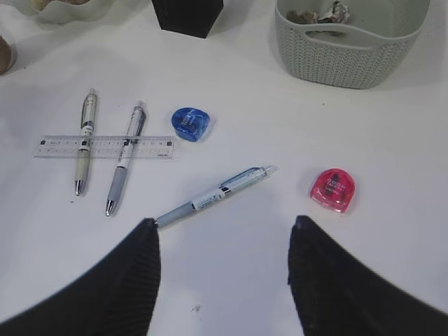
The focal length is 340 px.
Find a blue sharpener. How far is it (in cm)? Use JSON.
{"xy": [190, 124], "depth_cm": 38.8}
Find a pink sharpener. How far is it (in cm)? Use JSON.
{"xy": [334, 190], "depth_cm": 33.3}
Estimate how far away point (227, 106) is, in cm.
41.7
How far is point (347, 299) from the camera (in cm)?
7.1
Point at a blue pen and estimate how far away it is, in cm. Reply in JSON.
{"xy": [213, 198], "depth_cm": 35.0}
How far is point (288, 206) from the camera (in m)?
0.347
